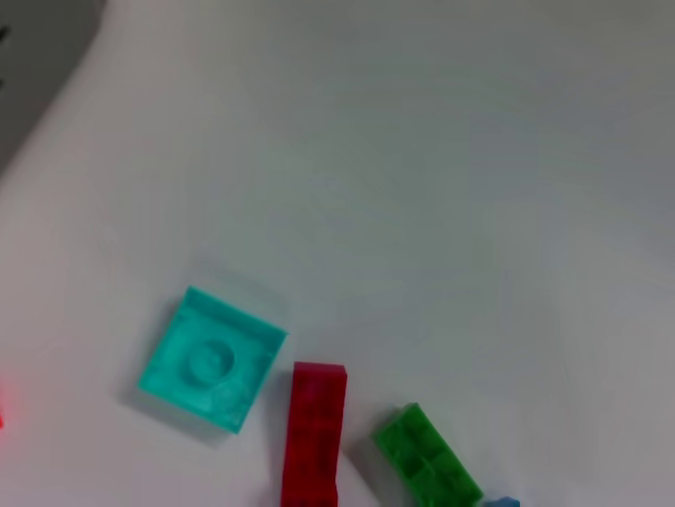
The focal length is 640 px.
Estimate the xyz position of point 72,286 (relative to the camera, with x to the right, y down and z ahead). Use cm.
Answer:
(-7.6, 0.9, 19.1)

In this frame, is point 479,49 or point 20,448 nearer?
point 20,448

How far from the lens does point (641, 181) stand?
213 millimetres

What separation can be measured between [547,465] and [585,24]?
0.145 meters

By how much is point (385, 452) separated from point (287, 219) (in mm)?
75

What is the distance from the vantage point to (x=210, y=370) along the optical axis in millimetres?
184

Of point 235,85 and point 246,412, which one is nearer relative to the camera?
point 246,412

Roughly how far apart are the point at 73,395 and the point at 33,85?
0.087m

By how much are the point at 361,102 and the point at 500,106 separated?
0.046 meters

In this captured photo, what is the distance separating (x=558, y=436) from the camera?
197 millimetres

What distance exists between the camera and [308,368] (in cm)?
18.6

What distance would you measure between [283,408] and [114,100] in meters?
0.108

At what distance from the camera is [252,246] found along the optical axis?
0.198m

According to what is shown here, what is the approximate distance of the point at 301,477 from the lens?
0.181 meters

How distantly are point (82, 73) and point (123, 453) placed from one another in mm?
115

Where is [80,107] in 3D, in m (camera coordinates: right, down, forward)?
(-0.077, -0.046, 0.199)

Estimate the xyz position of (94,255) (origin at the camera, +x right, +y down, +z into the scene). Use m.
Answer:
(-0.070, -0.001, 0.193)

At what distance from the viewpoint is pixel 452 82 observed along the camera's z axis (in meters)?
0.212

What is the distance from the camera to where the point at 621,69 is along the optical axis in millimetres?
219

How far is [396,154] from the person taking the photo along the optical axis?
0.206m

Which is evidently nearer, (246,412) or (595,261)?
(246,412)
